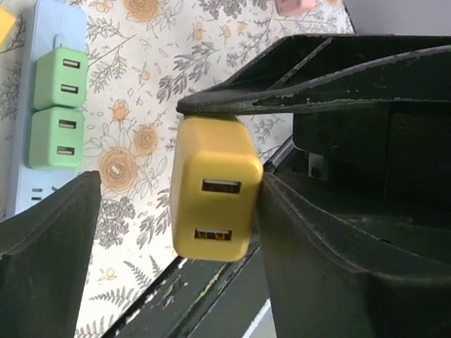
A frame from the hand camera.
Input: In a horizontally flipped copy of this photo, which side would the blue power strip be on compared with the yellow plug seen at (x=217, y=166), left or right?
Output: right
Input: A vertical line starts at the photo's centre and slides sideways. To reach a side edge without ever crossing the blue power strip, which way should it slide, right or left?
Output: right
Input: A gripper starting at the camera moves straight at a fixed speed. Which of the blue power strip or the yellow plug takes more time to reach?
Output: the blue power strip
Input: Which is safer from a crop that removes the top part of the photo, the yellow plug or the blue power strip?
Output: the yellow plug
